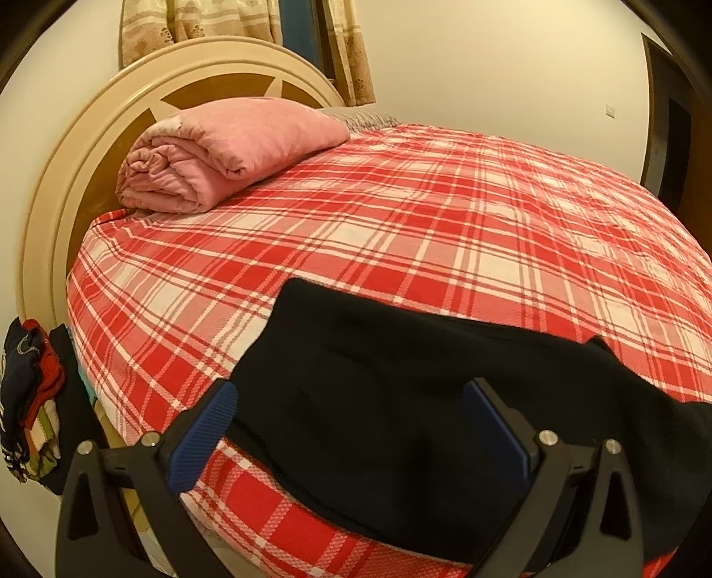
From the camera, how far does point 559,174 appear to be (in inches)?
19.73

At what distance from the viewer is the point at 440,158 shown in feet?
1.753

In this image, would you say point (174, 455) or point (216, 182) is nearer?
point (174, 455)

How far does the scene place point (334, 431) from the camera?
0.132m

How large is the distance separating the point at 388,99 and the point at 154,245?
1611mm

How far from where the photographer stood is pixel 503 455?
6.7 centimetres

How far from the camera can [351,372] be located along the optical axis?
152 millimetres

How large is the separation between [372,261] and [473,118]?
5.372 feet

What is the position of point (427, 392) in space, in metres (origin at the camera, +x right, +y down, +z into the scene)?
(0.043, 0.049, 0.140)

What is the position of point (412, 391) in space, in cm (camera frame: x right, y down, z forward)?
(3.5, 4.8, 14.2)

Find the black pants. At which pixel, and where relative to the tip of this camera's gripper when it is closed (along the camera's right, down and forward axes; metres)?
(401, 400), offset (0.029, 0.018, 0.009)

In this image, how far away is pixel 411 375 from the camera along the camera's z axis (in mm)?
145

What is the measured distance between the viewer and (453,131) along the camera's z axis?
3.077ft

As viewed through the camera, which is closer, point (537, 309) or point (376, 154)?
point (537, 309)

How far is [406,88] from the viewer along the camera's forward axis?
1.240 meters

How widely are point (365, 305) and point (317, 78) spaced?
1421 mm

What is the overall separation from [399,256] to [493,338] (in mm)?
126
